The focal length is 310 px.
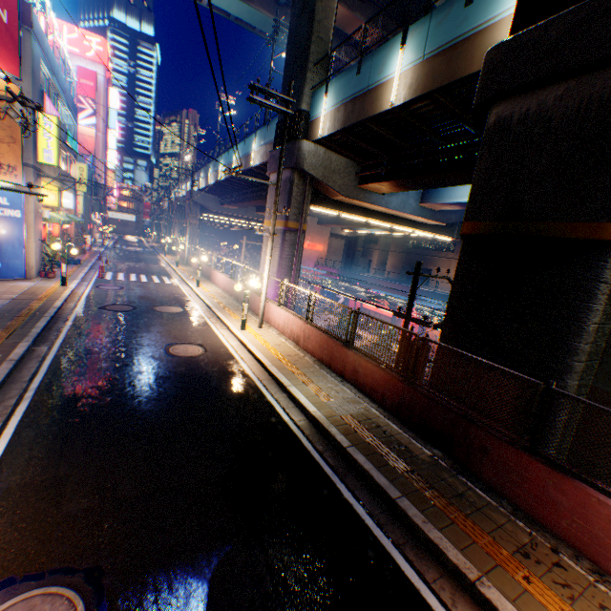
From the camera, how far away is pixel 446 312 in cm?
842

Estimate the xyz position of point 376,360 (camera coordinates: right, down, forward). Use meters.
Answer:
(1.92, 1.48, 8.24)

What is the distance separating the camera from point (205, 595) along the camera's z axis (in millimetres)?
3512

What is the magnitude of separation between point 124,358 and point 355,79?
14.2 meters

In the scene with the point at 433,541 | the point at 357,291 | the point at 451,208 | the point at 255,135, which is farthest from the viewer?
the point at 357,291

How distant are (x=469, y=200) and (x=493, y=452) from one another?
19.6 feet

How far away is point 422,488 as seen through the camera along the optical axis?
541 centimetres

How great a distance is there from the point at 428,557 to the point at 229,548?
9.19ft

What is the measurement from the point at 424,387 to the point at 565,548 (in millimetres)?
3177

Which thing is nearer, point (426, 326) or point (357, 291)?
point (426, 326)

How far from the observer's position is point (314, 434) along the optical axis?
682 centimetres

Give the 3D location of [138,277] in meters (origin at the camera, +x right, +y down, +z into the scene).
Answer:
(-12.47, -2.11, 22.88)

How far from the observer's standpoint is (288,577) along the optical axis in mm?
3838

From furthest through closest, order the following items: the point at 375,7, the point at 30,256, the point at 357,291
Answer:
the point at 357,291
the point at 375,7
the point at 30,256

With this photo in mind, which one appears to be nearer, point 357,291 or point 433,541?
point 433,541

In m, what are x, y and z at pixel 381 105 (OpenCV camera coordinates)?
(2.93, -7.73, 11.80)

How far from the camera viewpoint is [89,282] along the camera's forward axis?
18.7 metres

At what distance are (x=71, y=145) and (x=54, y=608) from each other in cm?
3064

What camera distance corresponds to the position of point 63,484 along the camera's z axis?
15.3 feet

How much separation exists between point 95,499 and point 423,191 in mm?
22288

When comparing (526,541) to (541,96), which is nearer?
(526,541)

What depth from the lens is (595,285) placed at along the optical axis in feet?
19.0

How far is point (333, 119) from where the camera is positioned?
1456 cm
